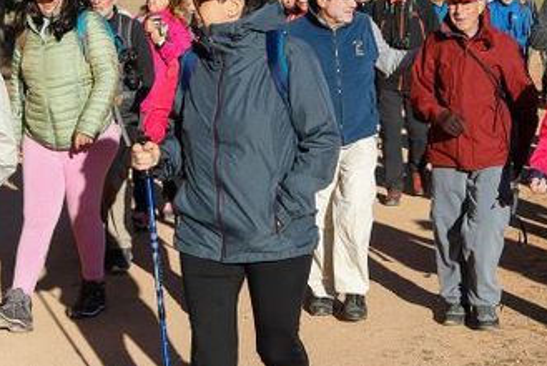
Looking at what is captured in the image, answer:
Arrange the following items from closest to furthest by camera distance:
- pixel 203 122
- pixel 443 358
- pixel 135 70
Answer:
pixel 203 122 < pixel 443 358 < pixel 135 70

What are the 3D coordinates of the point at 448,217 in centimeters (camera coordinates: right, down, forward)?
(104, 21, 644)

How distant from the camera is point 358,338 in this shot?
633 centimetres

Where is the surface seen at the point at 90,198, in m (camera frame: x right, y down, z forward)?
(-1.07, 0.09, 6.61)

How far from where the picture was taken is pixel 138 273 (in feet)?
25.4

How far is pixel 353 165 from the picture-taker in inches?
259

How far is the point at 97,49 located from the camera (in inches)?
250

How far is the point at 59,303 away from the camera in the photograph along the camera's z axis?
7048 mm

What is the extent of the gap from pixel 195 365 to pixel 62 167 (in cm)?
257

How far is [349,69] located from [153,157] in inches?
99.1

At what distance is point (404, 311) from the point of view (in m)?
6.84

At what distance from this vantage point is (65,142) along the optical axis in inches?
251

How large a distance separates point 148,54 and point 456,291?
8.96 ft

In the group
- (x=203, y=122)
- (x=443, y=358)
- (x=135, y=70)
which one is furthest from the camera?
(x=135, y=70)

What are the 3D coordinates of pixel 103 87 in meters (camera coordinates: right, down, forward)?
(-0.96, -0.55, 6.30)

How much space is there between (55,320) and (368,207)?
1962mm

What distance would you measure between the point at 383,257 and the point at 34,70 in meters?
3.14

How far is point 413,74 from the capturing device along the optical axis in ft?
21.4

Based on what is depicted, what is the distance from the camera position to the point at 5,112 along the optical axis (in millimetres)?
4615

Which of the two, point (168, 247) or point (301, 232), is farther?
point (168, 247)

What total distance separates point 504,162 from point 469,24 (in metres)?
0.83

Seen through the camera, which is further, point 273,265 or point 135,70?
point 135,70

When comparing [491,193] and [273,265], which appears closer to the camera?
[273,265]
